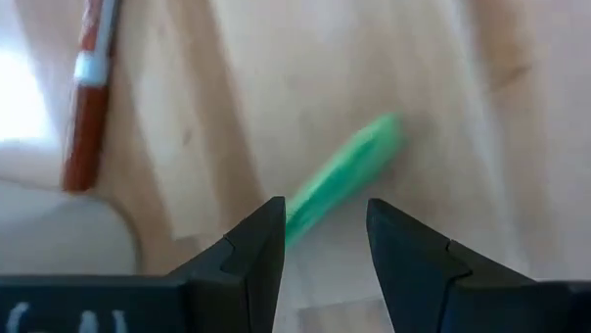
Question: With x increasing rightward in the image, would sorting the list [the green marker located at 340,176, the red-brown marker located at 90,88] by ascending x leave it unchanged?
Answer: No

Question: Suppose the green marker located at 340,176 is pushed on its right side, camera view. Does it slide toward the red-brown marker located at 90,88?
Answer: Yes

Question: Sorting by position in the frame with the lowest in the image listed first, which of the green marker located at 340,176 or the red-brown marker located at 90,88 comes first?
Answer: The green marker

